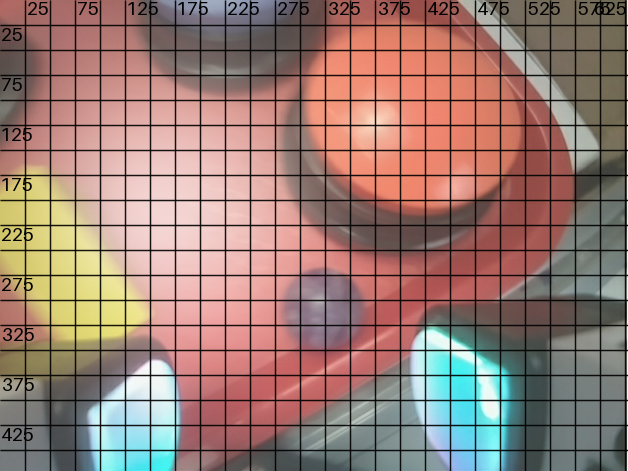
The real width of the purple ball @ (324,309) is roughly 2.5 cm.
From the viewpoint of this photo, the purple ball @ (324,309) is 9.7 cm away.
